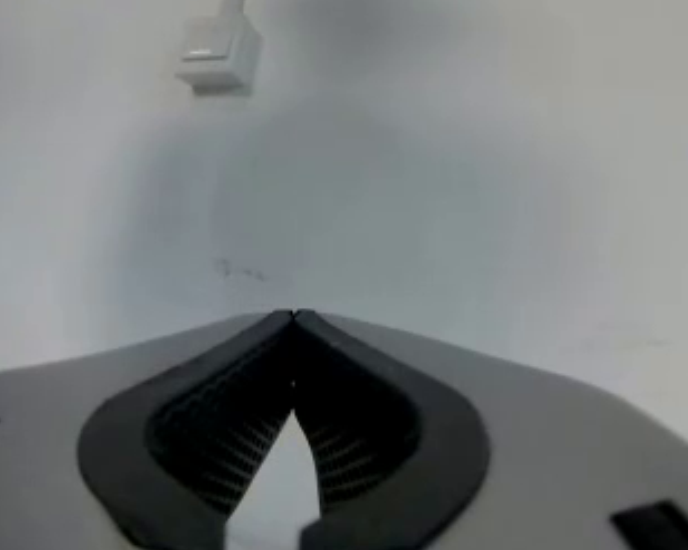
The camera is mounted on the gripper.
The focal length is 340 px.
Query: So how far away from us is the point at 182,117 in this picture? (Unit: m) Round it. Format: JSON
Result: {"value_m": 0.37}
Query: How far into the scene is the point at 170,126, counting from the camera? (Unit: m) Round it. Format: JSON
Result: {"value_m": 0.37}
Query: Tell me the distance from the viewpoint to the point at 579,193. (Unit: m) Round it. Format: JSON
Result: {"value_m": 0.31}
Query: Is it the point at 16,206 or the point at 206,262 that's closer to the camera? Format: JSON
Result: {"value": "point at 206,262"}
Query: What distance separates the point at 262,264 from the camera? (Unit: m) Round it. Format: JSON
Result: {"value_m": 0.37}
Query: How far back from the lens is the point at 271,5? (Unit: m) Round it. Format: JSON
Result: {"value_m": 0.33}
